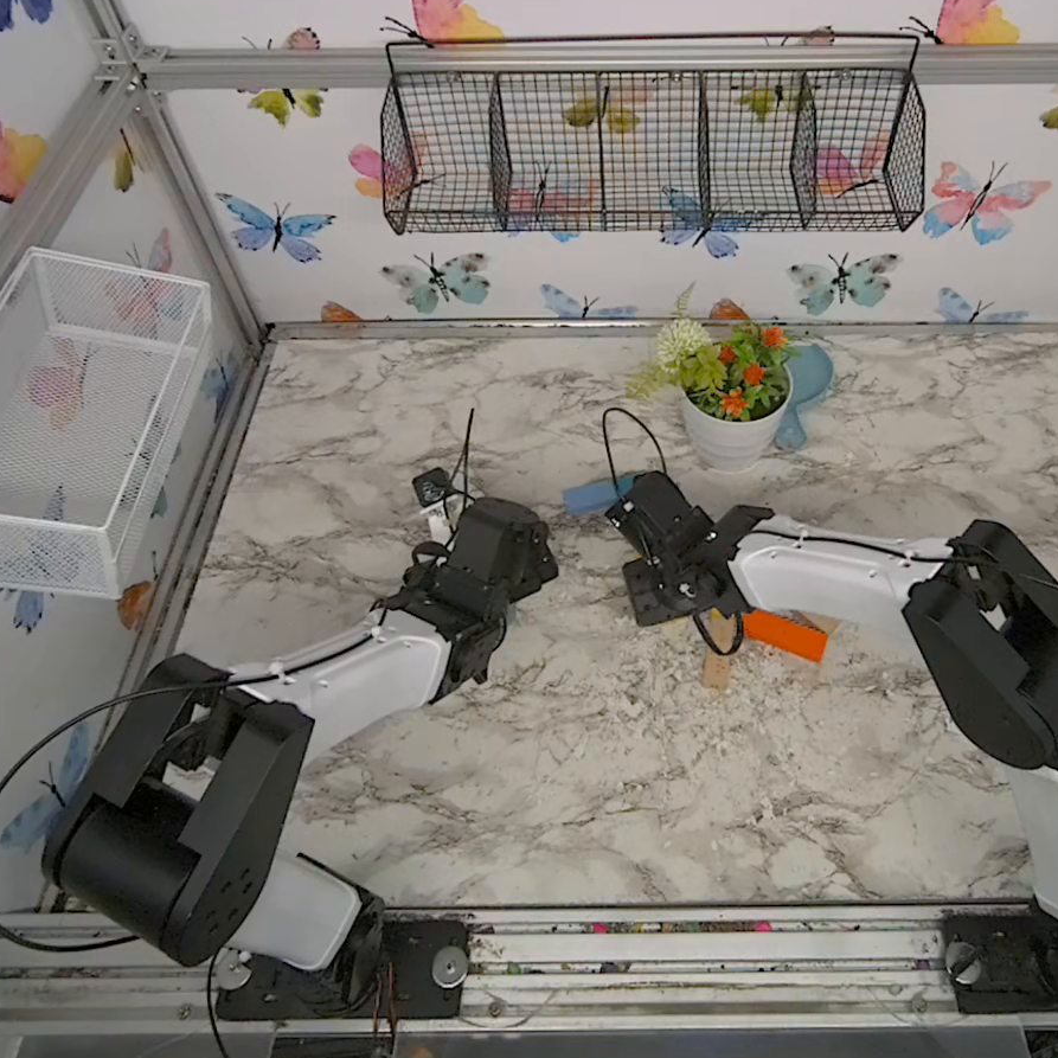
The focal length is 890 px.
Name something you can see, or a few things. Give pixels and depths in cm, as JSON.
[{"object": "red orange block", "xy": [810, 643], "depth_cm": 93.8}, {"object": "aluminium base rail", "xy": [585, 957], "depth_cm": 76.7}, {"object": "white pot with flowers", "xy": [737, 383], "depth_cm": 99.3}]
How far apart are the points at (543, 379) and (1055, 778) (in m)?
0.791
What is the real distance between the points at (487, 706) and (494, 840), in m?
0.128
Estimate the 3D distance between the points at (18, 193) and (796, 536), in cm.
75.1
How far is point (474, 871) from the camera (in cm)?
80.8
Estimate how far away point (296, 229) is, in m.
1.149
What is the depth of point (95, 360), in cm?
93.2
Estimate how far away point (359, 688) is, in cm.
54.7
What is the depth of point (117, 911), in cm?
43.4
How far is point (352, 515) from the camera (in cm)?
105.2
